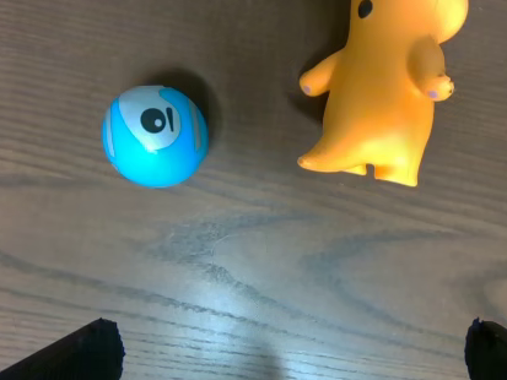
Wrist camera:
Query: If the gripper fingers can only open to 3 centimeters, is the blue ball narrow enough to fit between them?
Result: No
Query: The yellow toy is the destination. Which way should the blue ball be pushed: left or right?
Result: Right
